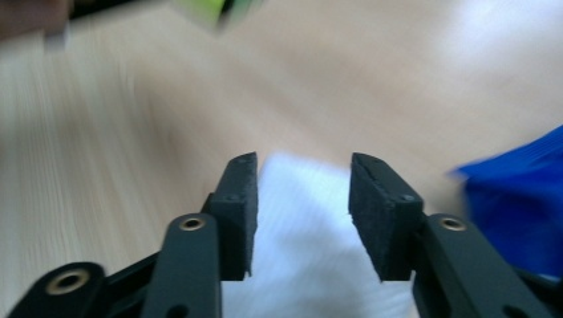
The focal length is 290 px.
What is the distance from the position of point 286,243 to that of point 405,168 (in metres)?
0.08

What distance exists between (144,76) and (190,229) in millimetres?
235

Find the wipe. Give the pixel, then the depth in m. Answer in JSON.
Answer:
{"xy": [302, 224], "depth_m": 0.149}

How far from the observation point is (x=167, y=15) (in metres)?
0.34

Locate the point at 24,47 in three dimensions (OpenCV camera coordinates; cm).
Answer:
(-28.5, -12.5, 32.0)

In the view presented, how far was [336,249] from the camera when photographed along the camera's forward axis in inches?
5.47

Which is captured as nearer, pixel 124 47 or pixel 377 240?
pixel 377 240

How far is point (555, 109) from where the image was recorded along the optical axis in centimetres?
18.6

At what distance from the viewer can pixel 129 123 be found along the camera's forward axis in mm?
215

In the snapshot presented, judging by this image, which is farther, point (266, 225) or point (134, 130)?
point (134, 130)

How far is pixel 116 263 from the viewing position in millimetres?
145

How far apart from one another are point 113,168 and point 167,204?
0.174 ft

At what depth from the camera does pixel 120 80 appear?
0.841 feet

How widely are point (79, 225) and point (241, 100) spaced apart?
5.21 inches

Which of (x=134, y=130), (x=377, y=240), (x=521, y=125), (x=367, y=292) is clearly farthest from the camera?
(x=134, y=130)

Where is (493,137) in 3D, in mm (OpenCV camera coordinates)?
(131, -13, 176)

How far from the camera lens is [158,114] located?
21.9cm

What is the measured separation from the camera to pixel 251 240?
0.08 m
